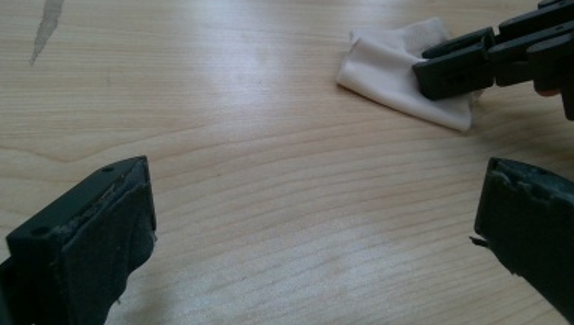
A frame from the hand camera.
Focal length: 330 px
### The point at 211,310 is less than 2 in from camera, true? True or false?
false

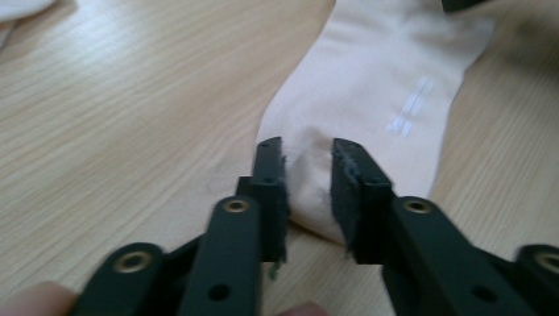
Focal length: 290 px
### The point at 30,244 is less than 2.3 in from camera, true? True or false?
false

